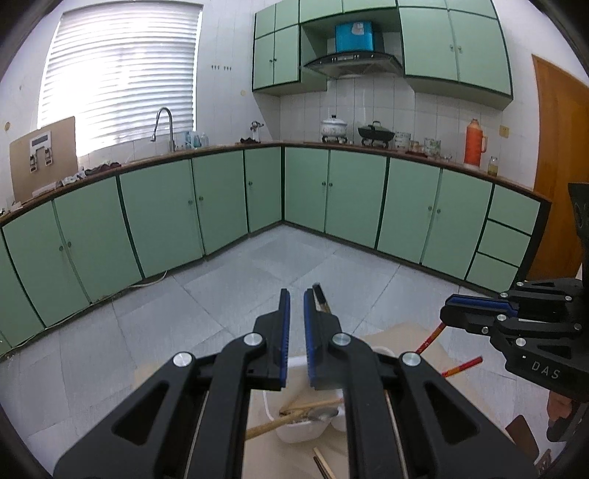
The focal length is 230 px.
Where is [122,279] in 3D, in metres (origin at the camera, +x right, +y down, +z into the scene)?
(-1.097, 0.236, 1.103)

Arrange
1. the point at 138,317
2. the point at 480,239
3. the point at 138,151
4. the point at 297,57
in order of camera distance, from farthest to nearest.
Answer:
the point at 297,57 > the point at 138,151 > the point at 480,239 > the point at 138,317

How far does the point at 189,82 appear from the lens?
1466mm

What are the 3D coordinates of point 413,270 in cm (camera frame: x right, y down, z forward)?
(85.8, 20.4, 148.6)

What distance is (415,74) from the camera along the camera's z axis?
1.045 meters

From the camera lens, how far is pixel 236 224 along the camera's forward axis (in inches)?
68.36

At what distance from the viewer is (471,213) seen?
1092 mm

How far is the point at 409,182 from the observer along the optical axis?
4.288 ft

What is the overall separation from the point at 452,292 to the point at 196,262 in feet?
5.996

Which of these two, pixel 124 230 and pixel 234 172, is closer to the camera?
pixel 124 230

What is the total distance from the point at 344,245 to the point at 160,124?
72.12 inches

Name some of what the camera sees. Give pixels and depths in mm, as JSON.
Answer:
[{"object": "container", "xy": [298, 431], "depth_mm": 165}, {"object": "spoon", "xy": [324, 415], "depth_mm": 159}]

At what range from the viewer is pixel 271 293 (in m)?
1.283

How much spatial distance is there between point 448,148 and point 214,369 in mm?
2051

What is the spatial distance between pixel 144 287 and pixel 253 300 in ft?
2.533

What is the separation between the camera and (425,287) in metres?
1.300

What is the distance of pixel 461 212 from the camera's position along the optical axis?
44.65 inches

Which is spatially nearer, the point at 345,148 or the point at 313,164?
the point at 345,148
